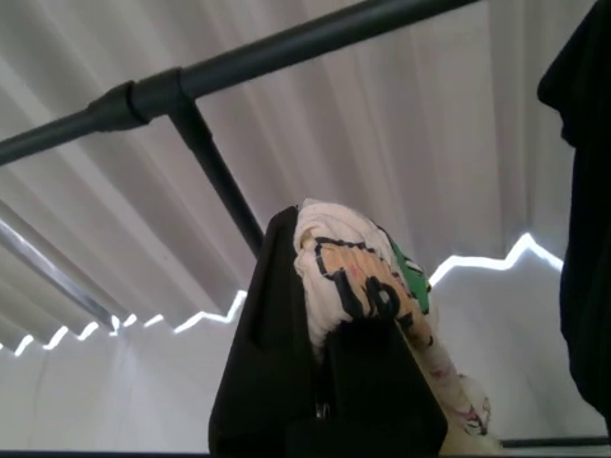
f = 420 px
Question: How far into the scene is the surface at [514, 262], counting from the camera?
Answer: ~1.356 m

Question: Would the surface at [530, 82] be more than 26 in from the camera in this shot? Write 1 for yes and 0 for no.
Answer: 1

